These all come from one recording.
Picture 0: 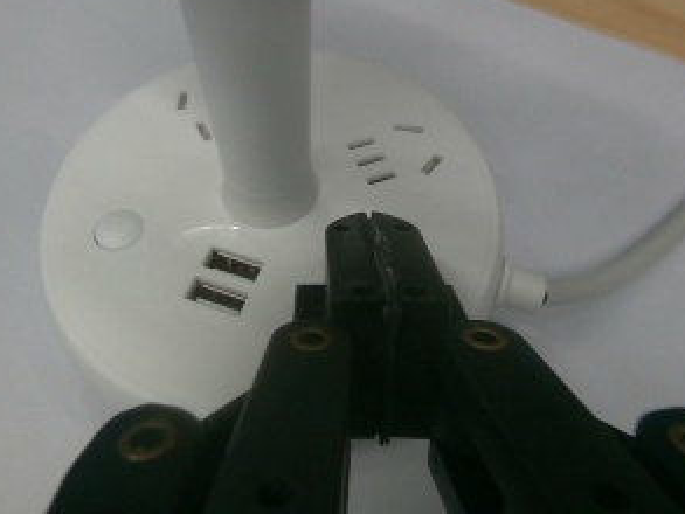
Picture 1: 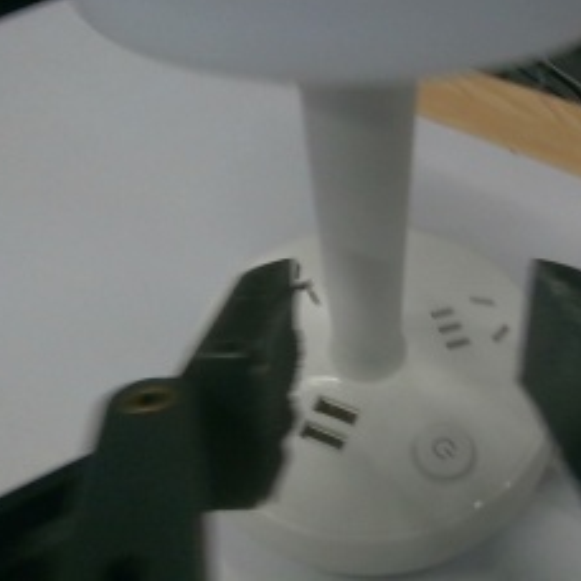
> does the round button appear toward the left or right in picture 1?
right
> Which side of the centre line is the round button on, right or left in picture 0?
left
